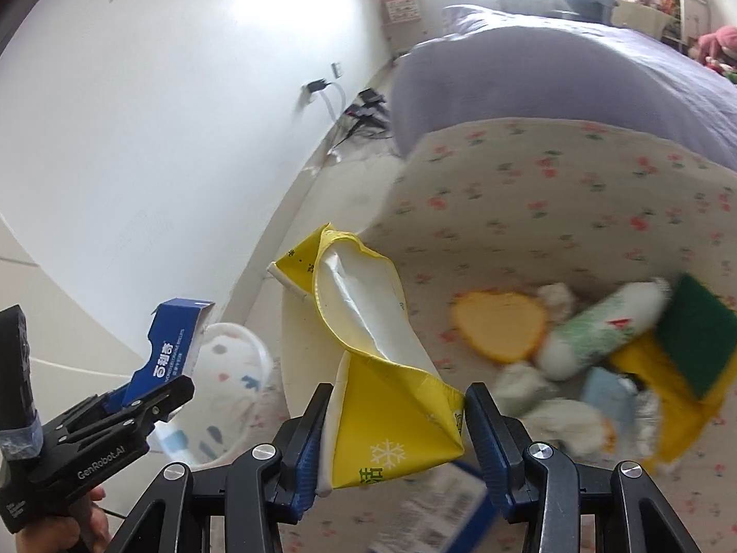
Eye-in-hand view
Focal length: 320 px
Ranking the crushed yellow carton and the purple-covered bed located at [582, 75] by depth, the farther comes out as the purple-covered bed.
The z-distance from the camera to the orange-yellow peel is 242 millimeters.
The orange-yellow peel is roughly 74 millimeters across.
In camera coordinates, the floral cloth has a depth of 187 millimeters.
